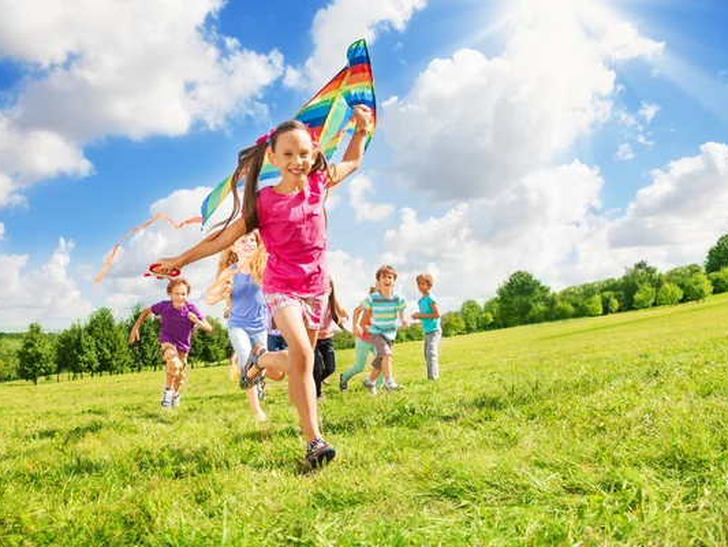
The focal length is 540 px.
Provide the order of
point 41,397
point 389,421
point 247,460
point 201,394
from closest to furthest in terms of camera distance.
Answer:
1. point 247,460
2. point 389,421
3. point 201,394
4. point 41,397

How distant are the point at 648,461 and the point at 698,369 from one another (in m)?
4.68

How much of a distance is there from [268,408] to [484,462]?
18.4 feet

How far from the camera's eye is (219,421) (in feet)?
23.4

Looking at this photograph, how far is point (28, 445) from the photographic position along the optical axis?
19.7 feet

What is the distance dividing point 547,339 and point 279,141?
40.3 metres

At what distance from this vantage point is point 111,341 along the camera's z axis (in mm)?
63094

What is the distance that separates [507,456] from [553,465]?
341 millimetres

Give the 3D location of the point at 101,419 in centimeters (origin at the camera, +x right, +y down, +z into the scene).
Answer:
(-436, 242, 891)

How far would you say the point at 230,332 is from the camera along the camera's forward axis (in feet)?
27.6

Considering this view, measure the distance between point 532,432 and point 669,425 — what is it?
1.00 metres

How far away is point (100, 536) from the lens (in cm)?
294

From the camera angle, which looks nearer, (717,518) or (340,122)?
(717,518)

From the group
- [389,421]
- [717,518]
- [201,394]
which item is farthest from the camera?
[201,394]

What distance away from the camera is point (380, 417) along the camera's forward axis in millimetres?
5934

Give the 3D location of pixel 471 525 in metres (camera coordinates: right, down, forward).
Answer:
(0.53, 1.25, 2.72)

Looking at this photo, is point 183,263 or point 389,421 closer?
point 183,263

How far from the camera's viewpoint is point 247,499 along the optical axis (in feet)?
10.7

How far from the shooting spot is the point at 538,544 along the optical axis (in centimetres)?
248

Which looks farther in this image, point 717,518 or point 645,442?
point 645,442

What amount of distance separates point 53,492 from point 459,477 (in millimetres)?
2792

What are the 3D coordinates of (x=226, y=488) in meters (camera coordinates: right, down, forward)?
(-0.89, 1.38, 3.47)

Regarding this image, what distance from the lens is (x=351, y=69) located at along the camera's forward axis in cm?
608
